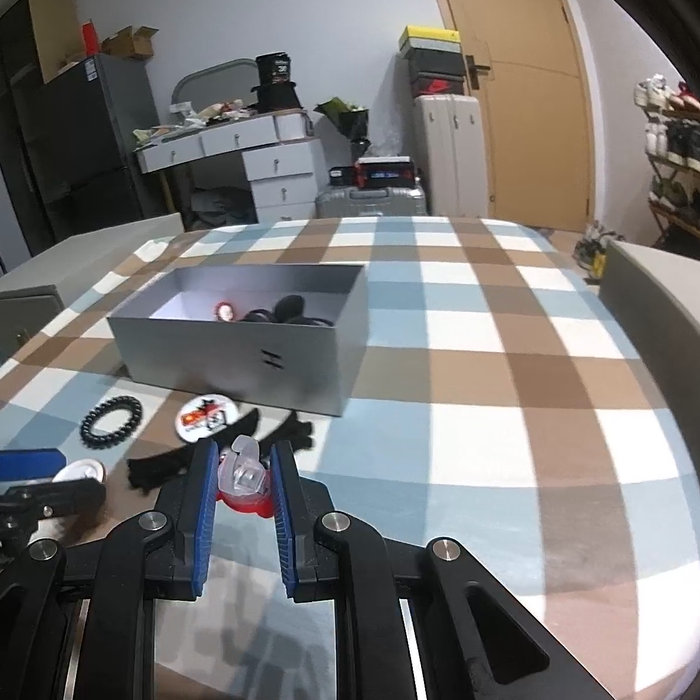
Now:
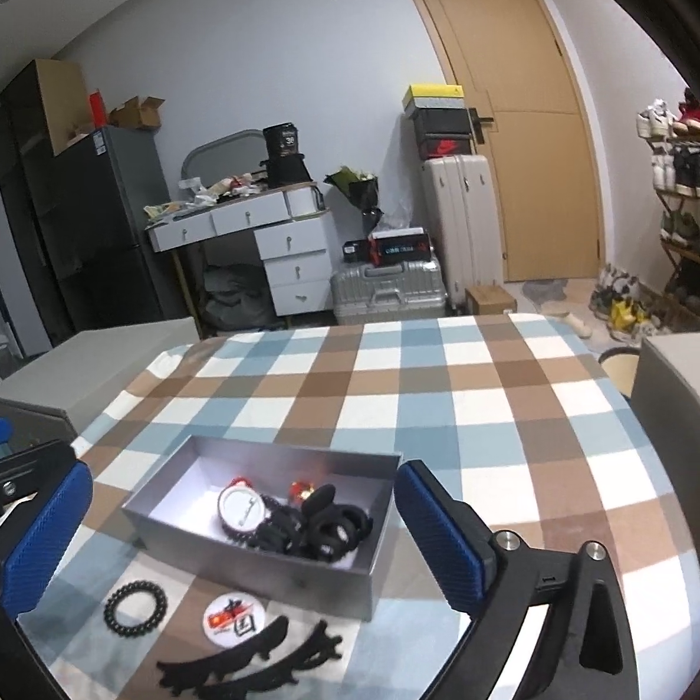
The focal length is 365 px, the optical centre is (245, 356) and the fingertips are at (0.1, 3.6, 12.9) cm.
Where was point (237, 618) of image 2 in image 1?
[209, 414]
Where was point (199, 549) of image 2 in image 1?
[178, 349]
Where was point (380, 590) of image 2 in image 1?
[349, 390]
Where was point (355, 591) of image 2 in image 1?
[323, 371]
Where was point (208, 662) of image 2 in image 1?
[178, 455]
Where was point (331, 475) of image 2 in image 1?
[301, 292]
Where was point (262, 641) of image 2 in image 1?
[233, 431]
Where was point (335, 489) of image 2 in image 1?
[304, 301]
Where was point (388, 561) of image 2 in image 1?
[356, 368]
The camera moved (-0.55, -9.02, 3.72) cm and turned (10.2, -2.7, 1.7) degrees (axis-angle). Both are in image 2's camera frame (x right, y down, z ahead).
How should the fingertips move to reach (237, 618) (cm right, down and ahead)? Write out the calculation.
Same point in image 1: (209, 414)
Lens distortion: too large to triangulate
Depth by eye ≈ 19.3 cm
Right of the camera ≈ -0.5 cm
Down from the camera ≈ 17.1 cm
Offset = (right, down, depth) - fingertips = (-0.5, 17.1, 19.3) - (0.1, 3.6, 12.9) = (-0.6, 13.5, 6.4) cm
Between the fingers? no
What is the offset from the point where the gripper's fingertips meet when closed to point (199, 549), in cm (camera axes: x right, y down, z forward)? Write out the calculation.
Same point in image 1: (178, 349)
Lens distortion: too large to triangulate
Depth by eye ≈ 21.1 cm
Right of the camera ≈ -3.0 cm
Down from the camera ≈ 12.5 cm
Offset = (right, down, depth) - fingertips = (-3.0, 12.5, 21.1) - (0.1, 3.6, 12.9) = (-3.1, 8.9, 8.2) cm
Between the fingers? no
